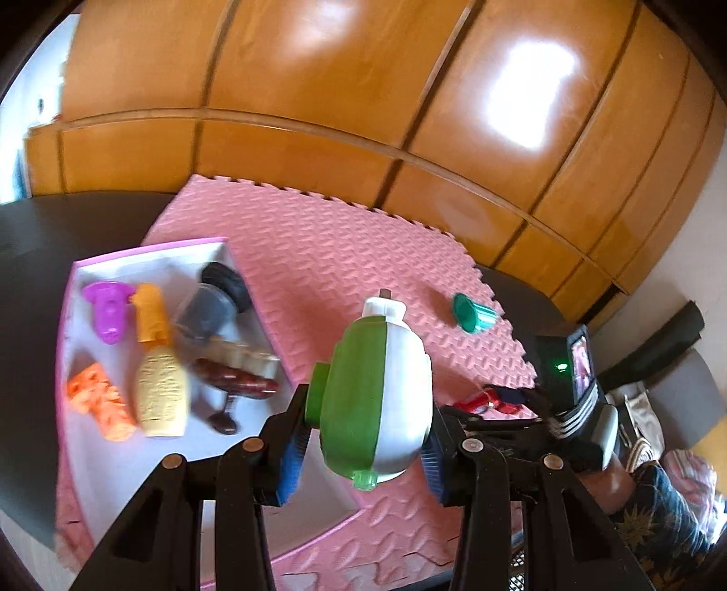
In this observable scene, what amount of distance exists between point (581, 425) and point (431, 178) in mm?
511

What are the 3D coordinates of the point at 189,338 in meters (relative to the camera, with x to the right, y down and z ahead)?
(-0.137, 0.016, 0.192)

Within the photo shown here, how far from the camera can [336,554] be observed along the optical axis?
147 mm

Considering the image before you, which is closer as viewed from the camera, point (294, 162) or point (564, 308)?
point (294, 162)

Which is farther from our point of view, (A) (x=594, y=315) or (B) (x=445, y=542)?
(A) (x=594, y=315)

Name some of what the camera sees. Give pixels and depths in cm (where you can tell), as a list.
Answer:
- pink foam mat (327,255): 37.8 cm
- rounded green-and-white plastic toy (377,396): 8.5 cm
- black lid (228,283): 21.0 cm
- orange-capped yellow bottle (159,378): 15.6 cm
- pink-rimmed white tray (150,252): 22.5 cm
- orange block (100,403)

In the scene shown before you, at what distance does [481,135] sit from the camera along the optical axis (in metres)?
0.433

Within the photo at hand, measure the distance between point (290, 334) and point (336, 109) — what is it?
387 millimetres

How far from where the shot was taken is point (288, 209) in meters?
0.420

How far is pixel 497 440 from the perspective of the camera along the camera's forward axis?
0.634 ft

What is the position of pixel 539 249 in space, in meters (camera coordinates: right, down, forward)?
(0.526, -0.202, 0.687)

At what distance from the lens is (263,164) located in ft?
1.420

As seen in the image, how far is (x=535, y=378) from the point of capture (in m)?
0.380

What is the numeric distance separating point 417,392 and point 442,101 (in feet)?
1.716

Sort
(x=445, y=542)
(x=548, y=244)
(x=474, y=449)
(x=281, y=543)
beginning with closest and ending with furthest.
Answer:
(x=474, y=449), (x=281, y=543), (x=445, y=542), (x=548, y=244)

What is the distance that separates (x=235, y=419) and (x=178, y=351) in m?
0.078

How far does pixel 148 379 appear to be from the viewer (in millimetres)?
151

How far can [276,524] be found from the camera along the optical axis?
14.8 centimetres
